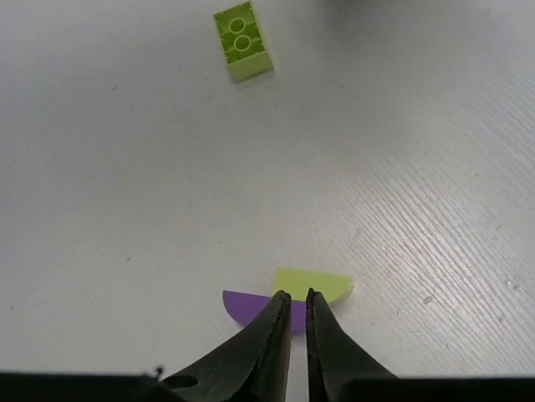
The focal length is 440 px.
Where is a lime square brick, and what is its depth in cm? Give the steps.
Pixel: (238, 26)
Endpoints: (232, 8), (253, 75)
Size in pixels = √((253 - 232)² + (75 - 8)²) = 70 px
Physical size ≈ 5.2 cm
Distance = focal length × physical size / size in pixels = 440 × 5.2 / 70 = 32.7 cm
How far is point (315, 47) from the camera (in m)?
0.337
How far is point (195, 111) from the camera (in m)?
0.344
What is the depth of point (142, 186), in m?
0.339
